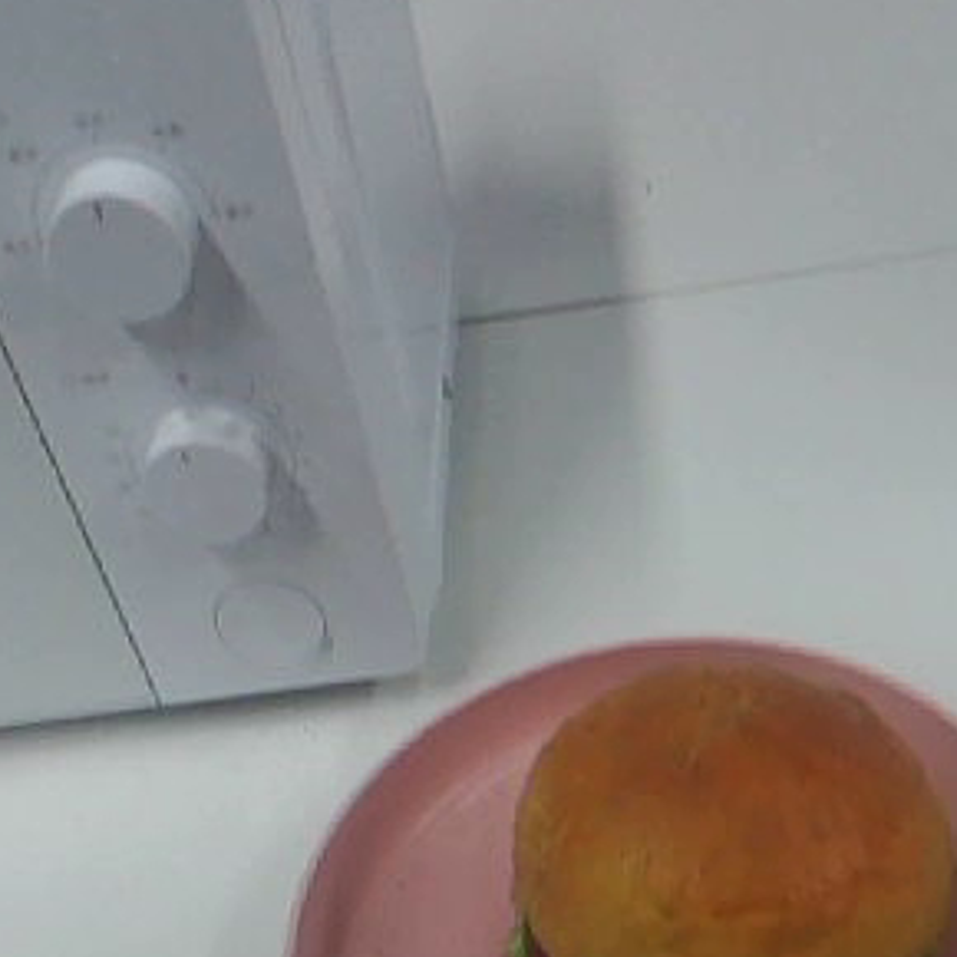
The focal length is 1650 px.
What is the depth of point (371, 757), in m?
0.54
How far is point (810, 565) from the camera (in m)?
0.57
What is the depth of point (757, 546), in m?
0.58
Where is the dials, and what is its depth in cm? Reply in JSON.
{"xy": [130, 235], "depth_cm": 41.5}
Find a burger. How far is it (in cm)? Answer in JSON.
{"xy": [737, 886], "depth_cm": 35.7}
